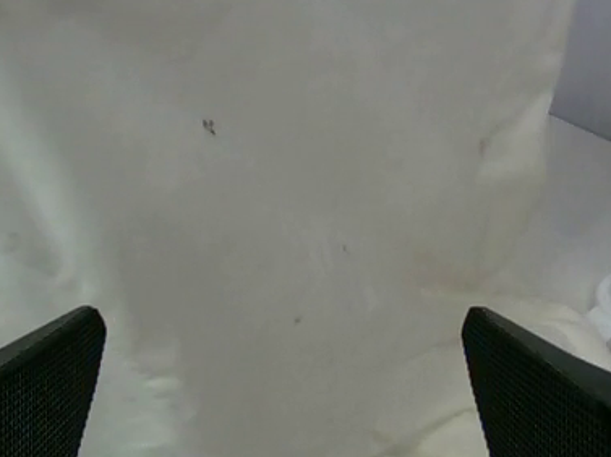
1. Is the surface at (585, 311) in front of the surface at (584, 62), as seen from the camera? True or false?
true
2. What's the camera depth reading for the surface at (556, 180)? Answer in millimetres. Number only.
662
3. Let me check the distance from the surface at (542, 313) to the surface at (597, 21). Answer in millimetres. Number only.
316
